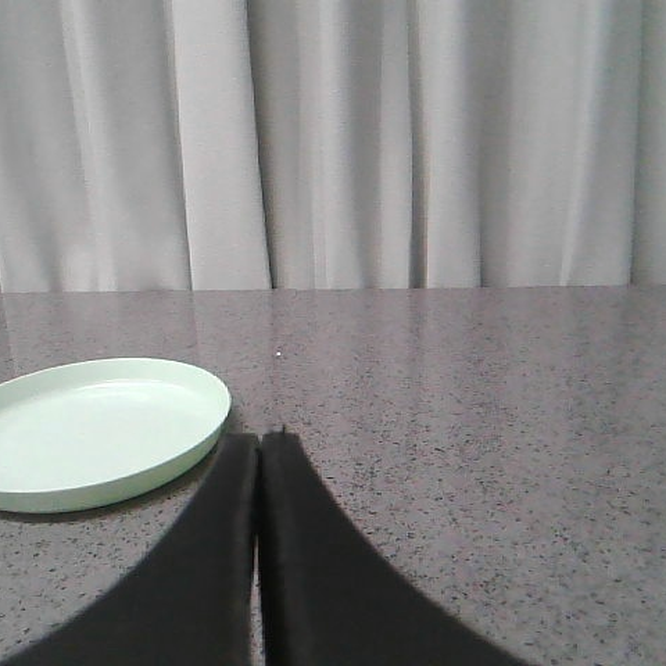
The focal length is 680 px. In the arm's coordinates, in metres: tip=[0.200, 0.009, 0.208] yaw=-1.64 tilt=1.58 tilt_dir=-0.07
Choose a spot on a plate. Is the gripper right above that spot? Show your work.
Plate: pixel (79, 432)
Spot straight below the gripper: (266, 630)
Error right in the picture ≈ -0.124 m
Error up in the picture ≈ 0.297 m
Picture right, in the arm's axes = (cos(yaw), sin(yaw)) = (cos(-1.64), sin(-1.64)) = (-0.069, -0.998)
Picture up, in the arm's axes = (-sin(yaw), cos(yaw)) = (0.998, -0.069)
Move = error right × picture right + error up × picture up = -0.124 × (-0.069, -0.998) + 0.297 × (0.998, -0.069) = (0.305, 0.103) m
New position = tip + move = (0.200, 0.009) + (0.305, 0.103) = (0.505, 0.112) m
Distance to move = √(0.305² + 0.103²) = 0.322 m
Lined up (within 0.02 m)? 0.322 ≥ 0.02, so no
